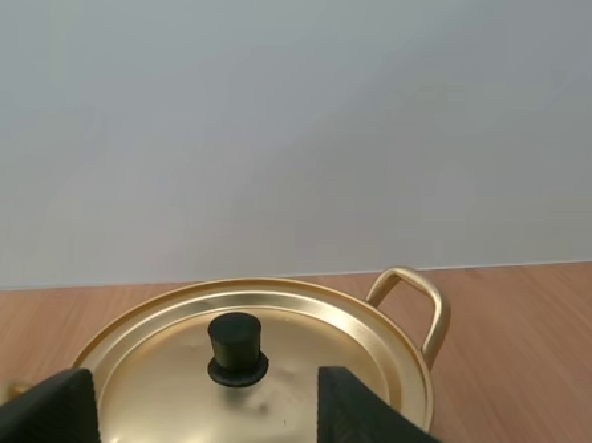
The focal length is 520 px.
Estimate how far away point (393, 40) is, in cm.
35.7
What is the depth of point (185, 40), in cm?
35.0
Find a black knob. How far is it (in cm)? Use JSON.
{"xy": [235, 346], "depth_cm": 22.0}
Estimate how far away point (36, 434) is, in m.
0.090
